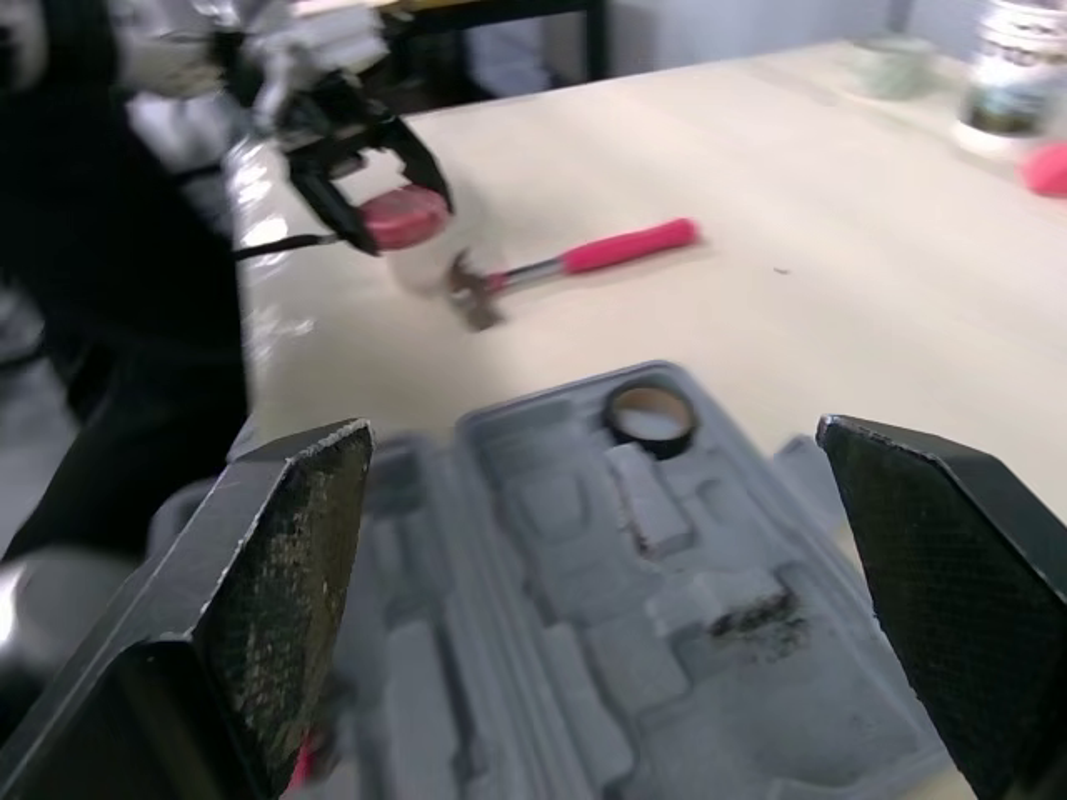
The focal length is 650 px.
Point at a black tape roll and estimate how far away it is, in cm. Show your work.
Location: (651, 415)
Edge pixels: (607, 401), (693, 434)
Size in the image = √((693 - 607)² + (434 - 401)²) = 92 px
True size ≈ 4.2 cm
Distance from the camera = focal length · true size / size in the image = 650 · 4.2 / 92 = 29.7 cm
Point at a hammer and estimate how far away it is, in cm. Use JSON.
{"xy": [472, 290], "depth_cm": 40.5}
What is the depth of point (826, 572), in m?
0.234
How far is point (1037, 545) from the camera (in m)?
0.060
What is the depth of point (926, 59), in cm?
58.8
